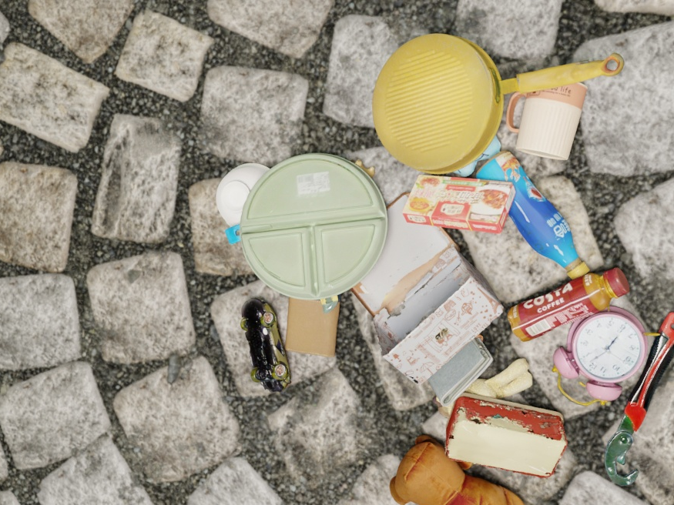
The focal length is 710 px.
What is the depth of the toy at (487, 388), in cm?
108.2
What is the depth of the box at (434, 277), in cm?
107.4
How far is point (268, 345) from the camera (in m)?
1.12
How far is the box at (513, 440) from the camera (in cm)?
103.6
